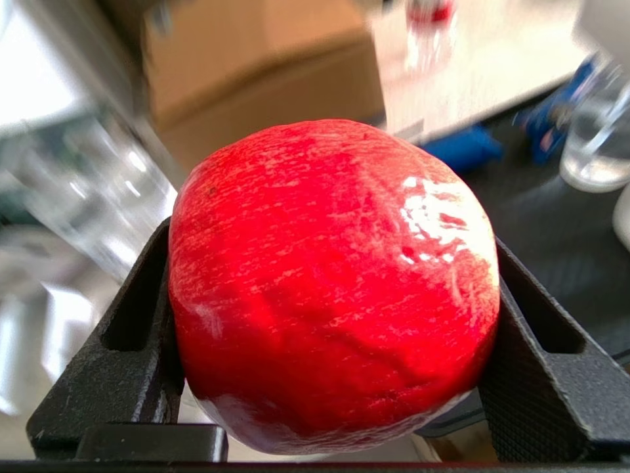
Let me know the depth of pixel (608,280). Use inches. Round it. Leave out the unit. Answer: 15
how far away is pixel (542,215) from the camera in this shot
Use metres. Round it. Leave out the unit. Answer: 0.44
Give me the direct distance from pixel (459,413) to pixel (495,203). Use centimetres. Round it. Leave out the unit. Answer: 22
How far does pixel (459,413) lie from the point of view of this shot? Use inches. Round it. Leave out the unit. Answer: 14
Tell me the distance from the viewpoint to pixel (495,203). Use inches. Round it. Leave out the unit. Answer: 18
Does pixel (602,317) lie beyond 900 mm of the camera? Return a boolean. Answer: false
